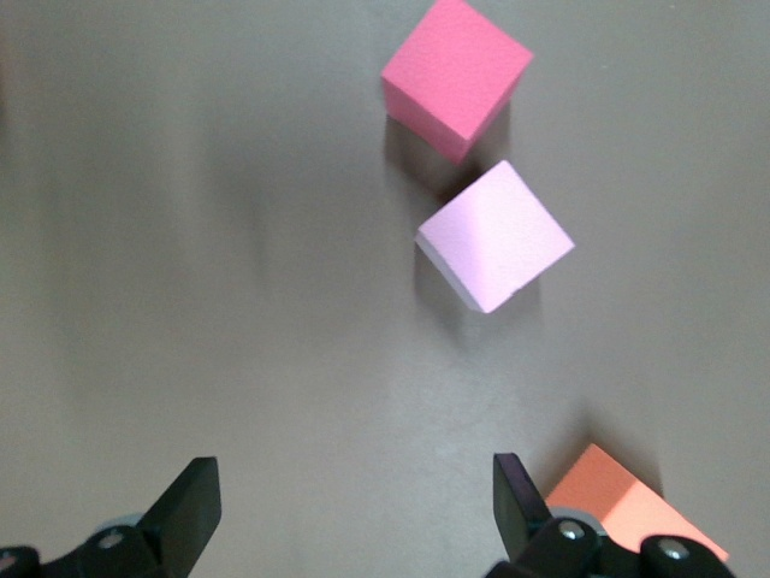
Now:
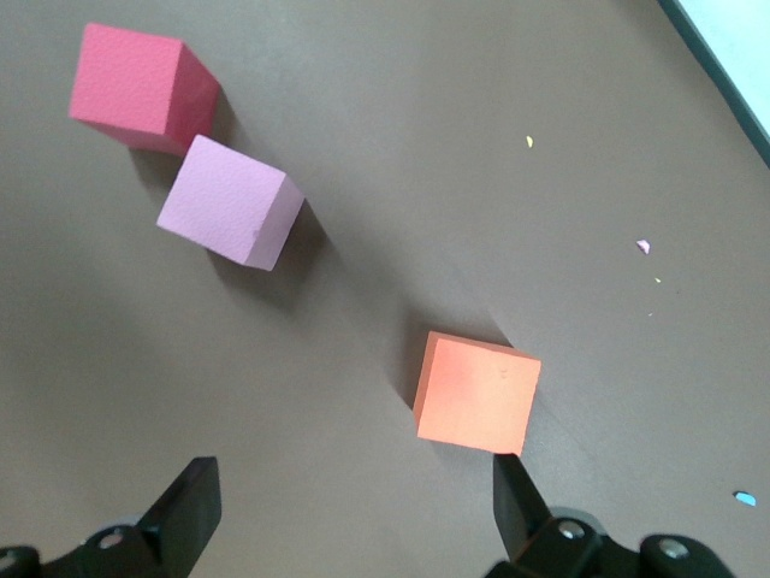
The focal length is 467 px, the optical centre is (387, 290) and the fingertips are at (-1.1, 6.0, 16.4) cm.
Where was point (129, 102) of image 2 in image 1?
[449, 90]
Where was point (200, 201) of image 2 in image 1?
[475, 229]
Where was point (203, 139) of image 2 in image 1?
[508, 167]
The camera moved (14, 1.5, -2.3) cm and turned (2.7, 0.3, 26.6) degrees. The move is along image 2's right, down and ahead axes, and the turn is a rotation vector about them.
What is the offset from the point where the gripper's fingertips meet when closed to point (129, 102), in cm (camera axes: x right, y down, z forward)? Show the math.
Same point in image 1: (449, 90)
Lens distortion: small
Without the rotation = (449, 90) rotated by (-2.7, -0.3, -26.6) degrees = (356, 109)
Disparity in x = 356 - 129 = 227 px
Pixels from centre = 356 - 387 = -31 px
Depth = (focal length * move right - pixels from centre * move ahead) / disparity = (467 * 14 - (-31) * (-2.3)) / 227 = (6538 - 71.3) / 227 = 6466.7 / 227 = 28.5 cm
Right of the camera ~ -16.0 cm
Down from the camera ~ -11.6 cm
Offset = (right, down, depth) - fingertips = (-16.0, -11.6, 28.5) - (-1.1, 6.0, 16.4) = (-14.9, -17.6, 12.1) cm
If I closed now, would that point be between the fingertips? no
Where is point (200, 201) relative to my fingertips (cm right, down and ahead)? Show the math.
Same point in image 1: (475, 229)
Lens distortion: small
Without the rotation = (475, 229) rotated by (-2.7, -0.3, -26.6) degrees = (441, 218)
Disparity in x = 441 - 200 = 241 px
Pixels from centre = 441 - 387 = 54 px
Depth = (focal length * move right - pixels from centre * move ahead) / disparity = (467 * 14 - 54 * (-2.3)) / 241 = (6538 - (-124.2)) / 241 = 6662.2 / 241 = 27.6 cm
Right of the camera = (x - centre x) * depth / focal length = (200 - 387) * 27.6 / 467 = -11.1 cm
Down from the camera = (y - centre y) * depth / focal length = (201 - 290) * 27.6 / 467 = -5.3 cm
Offset = (right, down, depth) - fingertips = (-11.1, -5.3, 27.6) - (-1.1, 6.0, 16.4) = (-10.0, -11.3, 11.2) cm
If I closed now, would that point be between the fingertips? no
